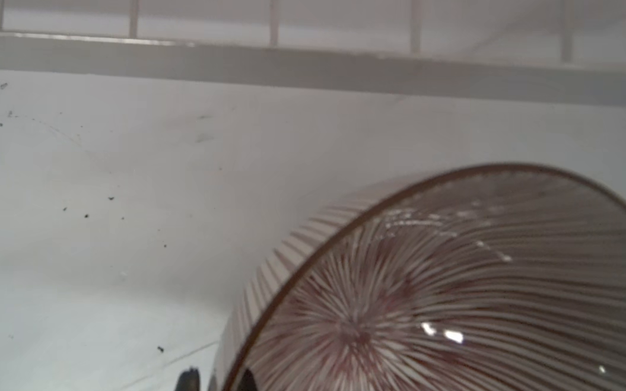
Prompt: please estimate depth for the spot at [7, 378]
Give it in cm. Digits only.
Response: 13

Prompt: Range to the spot at [583, 128], in cm? Digits only.
Response: 17

Prompt: Tell me how far into the scene the spot at [9, 12] sits, measured from the camera. Give it in cm. Digits only.
Response: 12

Prompt: Tell me the distance from the viewpoint to the spot at [266, 215]. Give it in cm. Digits only.
Response: 15

Prompt: Work out how far the spot at [403, 12] is from the camera's viewpoint. Give it in cm. Digits only.
Response: 15

Prompt: How far off is the spot at [180, 139] from whoever took this picture, in cm? Digits only.
Response: 14

Prompt: is the camera less than 6 cm away from the spot at [113, 372]
Response: no

